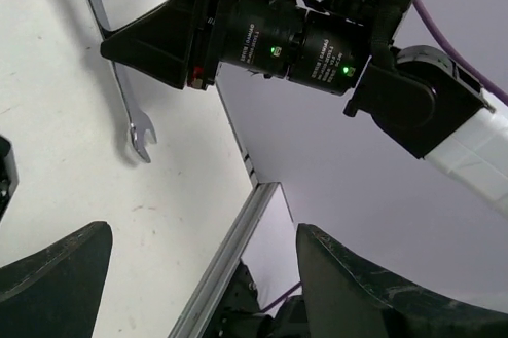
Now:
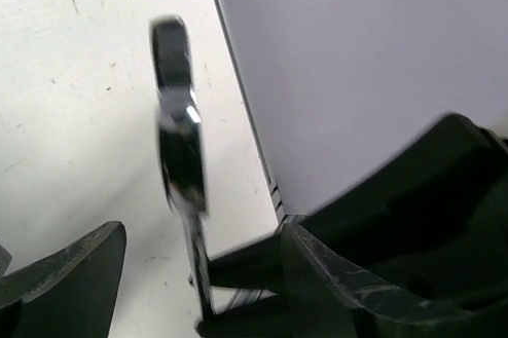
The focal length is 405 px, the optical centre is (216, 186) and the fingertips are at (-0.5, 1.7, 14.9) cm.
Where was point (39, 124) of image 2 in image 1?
[30, 76]
